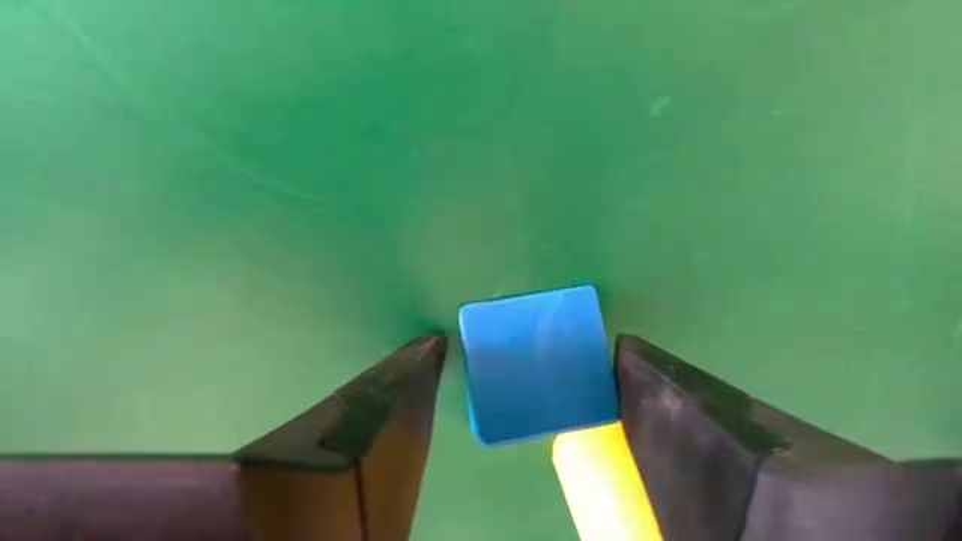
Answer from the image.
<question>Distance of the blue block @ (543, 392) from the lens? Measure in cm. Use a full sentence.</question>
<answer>The z-distance from the camera to the blue block @ (543, 392) is 9.1 centimeters.</answer>
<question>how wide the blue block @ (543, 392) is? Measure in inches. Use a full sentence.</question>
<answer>The blue block @ (543, 392) measures 1.1 inches across.</answer>
